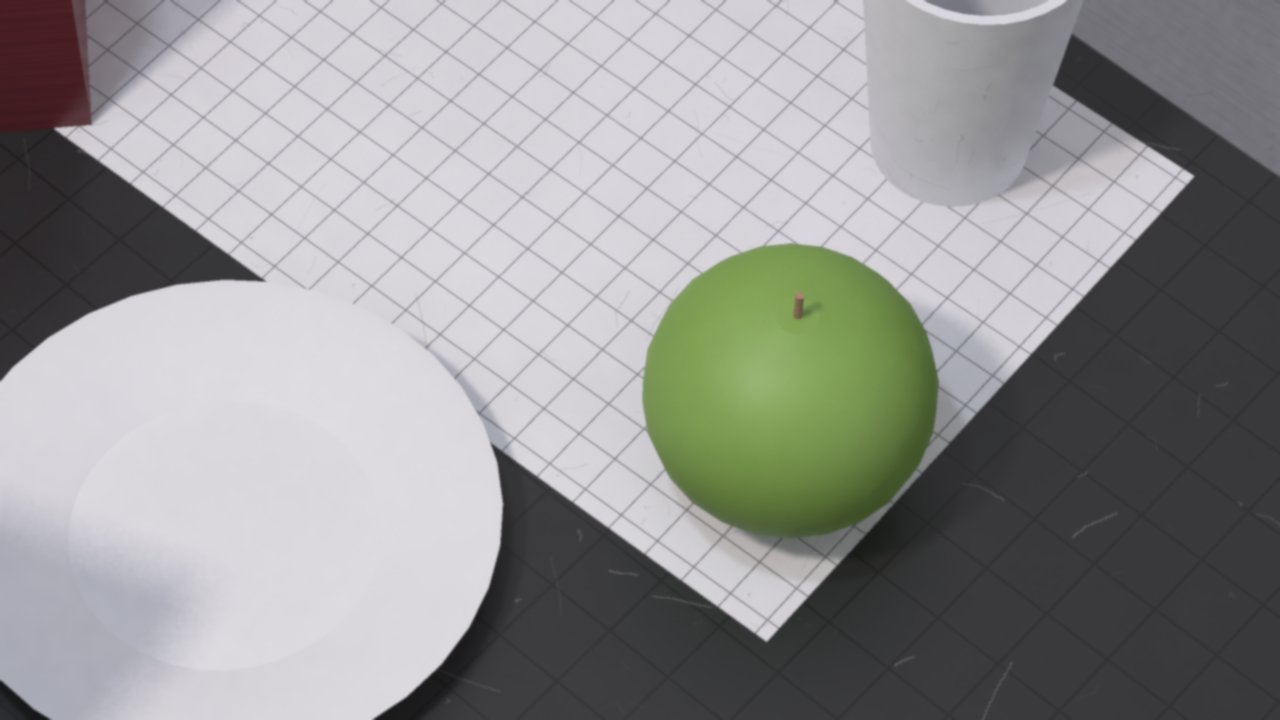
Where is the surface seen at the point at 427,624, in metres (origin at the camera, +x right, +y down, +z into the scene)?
(-0.059, 0.074, 1.103)

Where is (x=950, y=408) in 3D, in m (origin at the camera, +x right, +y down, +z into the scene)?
(0.091, 0.014, 1.161)

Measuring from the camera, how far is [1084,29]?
2158 mm

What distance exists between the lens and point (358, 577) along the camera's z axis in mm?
1121

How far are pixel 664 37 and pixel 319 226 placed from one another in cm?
12.8

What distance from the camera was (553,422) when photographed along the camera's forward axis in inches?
45.49

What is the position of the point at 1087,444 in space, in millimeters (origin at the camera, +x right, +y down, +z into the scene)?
(131, 25, 1156)

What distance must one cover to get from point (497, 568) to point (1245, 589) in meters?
0.214

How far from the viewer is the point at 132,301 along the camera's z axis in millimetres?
1157

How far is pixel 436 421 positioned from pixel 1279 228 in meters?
0.266

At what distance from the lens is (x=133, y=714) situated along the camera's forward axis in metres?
1.086

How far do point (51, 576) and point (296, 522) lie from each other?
2.80 inches

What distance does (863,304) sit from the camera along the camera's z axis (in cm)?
109.2

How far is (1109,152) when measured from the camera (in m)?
1.213

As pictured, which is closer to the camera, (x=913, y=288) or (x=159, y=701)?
(x=159, y=701)

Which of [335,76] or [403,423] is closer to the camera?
[403,423]

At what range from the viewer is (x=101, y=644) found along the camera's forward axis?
1.104m

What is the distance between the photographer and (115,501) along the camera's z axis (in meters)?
1.133

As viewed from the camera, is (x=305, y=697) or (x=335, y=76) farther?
(x=335, y=76)

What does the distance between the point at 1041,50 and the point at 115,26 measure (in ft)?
0.972

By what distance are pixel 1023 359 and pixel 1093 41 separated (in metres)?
1.007
